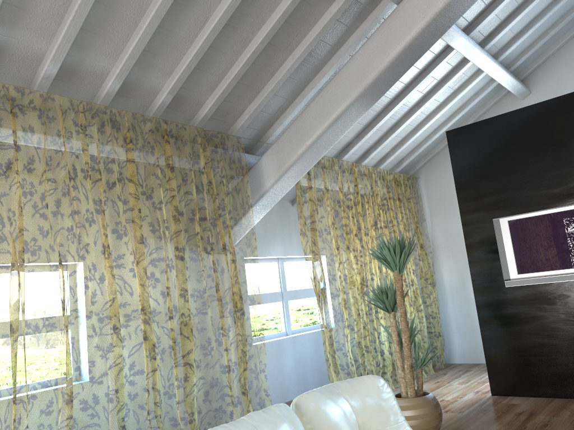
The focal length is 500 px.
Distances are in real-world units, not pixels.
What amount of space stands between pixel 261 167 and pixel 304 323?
2.47 metres

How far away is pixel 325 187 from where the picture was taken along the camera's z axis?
52.0 ft

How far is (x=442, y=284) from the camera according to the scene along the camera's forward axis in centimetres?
675

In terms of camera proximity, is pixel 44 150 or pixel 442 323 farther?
pixel 44 150

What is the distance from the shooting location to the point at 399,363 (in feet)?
12.9

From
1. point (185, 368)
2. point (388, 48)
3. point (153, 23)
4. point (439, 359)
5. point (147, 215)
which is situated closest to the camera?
point (153, 23)

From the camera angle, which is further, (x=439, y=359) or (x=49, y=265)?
(x=439, y=359)

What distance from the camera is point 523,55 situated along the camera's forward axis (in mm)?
5710

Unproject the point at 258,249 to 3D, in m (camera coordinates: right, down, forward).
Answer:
(-0.32, 0.39, 5.57)

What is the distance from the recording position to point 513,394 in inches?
179

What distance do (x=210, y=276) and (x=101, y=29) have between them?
657cm

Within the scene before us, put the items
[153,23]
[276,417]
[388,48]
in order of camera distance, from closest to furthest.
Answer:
1. [276,417]
2. [153,23]
3. [388,48]

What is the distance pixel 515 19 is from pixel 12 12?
4.49 metres

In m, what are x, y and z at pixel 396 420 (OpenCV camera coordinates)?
(0.42, 0.79, 1.90)

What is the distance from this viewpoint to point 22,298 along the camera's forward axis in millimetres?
13591

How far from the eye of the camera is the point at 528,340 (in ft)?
14.7

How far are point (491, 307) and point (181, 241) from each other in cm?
970

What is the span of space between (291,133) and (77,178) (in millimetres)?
5197

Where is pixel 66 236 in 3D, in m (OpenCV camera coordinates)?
(-3.41, 0.33, 7.68)

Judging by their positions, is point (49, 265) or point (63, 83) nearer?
point (63, 83)

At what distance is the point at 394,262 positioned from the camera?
12.9 ft

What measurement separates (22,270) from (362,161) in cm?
873

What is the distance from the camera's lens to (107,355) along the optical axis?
754 centimetres
